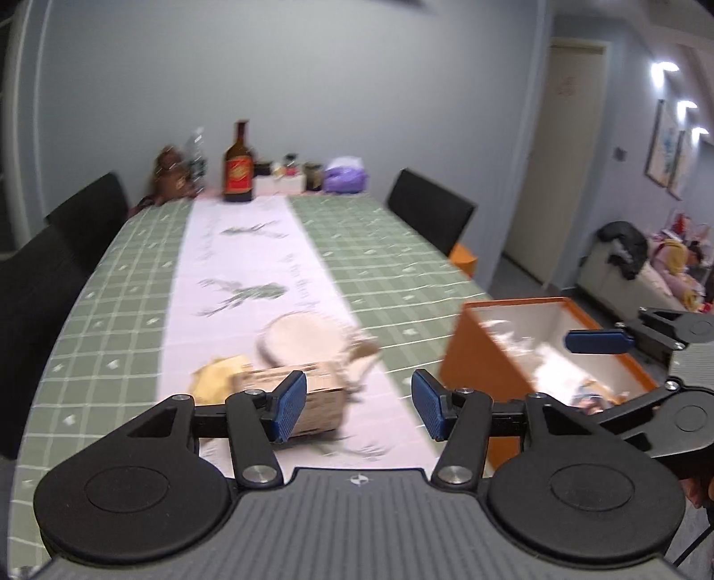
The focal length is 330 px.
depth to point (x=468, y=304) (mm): 380
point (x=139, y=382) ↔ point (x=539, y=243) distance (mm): 2834
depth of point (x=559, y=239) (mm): 2254
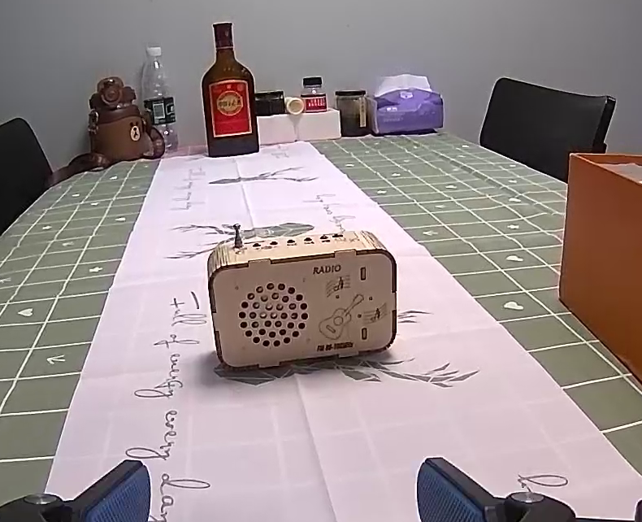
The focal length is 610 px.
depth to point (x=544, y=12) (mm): 1294
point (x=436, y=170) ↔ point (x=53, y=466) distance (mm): 737
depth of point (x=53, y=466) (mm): 282
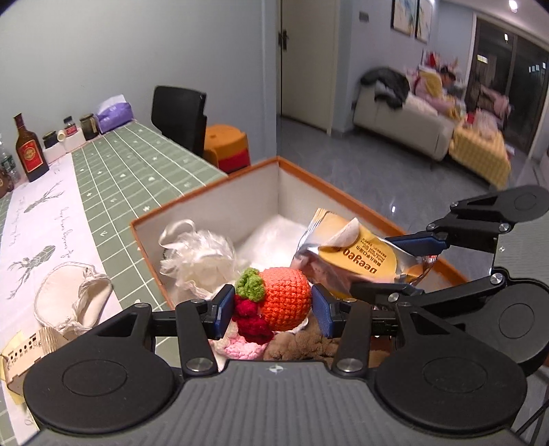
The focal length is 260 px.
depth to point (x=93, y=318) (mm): 269
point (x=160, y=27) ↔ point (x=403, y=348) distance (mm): 1251
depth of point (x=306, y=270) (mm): 198
